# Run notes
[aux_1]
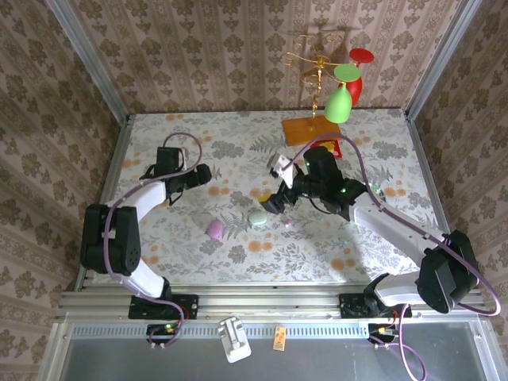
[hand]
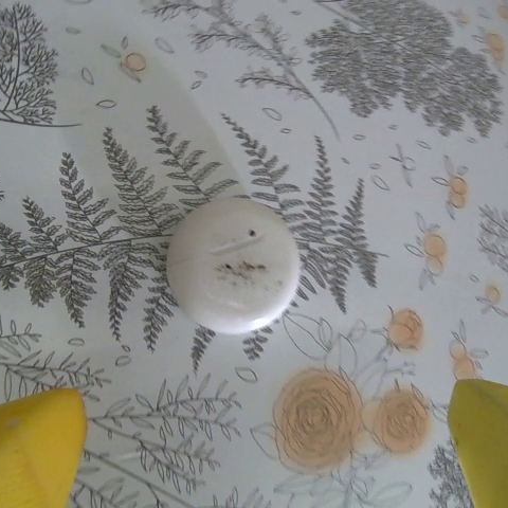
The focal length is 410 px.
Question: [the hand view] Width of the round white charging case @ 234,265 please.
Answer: 48 mm

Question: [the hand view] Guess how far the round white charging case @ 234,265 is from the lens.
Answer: 142 mm

